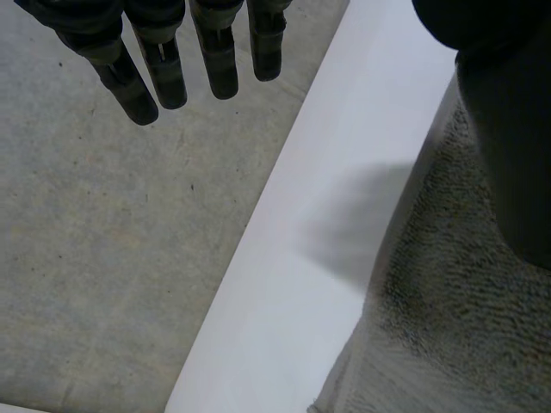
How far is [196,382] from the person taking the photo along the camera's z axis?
1.404 feet

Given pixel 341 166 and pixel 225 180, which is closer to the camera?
pixel 341 166

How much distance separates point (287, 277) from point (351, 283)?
10.2 centimetres

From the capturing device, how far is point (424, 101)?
236 millimetres

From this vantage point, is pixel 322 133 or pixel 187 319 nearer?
pixel 322 133

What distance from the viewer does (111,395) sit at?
0.494 m

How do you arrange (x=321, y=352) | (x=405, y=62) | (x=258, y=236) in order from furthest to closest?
1. (x=258, y=236)
2. (x=405, y=62)
3. (x=321, y=352)

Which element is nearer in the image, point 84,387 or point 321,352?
point 321,352

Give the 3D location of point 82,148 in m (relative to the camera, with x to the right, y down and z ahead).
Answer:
(-0.261, -0.082, 0.450)

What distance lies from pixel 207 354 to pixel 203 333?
0.061 meters

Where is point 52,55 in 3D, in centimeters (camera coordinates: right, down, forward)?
(-28.7, -19.8, 43.0)

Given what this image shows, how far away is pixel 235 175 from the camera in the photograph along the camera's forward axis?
51.9 cm

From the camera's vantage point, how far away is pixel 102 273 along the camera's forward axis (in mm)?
474

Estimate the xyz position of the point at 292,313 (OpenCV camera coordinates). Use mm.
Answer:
(13, 86, 279)

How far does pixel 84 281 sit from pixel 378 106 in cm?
44.0

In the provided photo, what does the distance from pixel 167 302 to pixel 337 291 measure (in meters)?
0.349

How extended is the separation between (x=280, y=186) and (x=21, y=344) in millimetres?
410

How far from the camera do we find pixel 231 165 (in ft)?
1.690

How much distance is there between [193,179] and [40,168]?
0.644 feet

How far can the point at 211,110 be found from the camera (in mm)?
498

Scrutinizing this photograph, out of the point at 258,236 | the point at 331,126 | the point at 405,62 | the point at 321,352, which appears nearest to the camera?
the point at 321,352

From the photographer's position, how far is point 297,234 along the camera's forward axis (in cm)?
33.7

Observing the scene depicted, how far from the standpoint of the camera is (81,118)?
1.465 feet
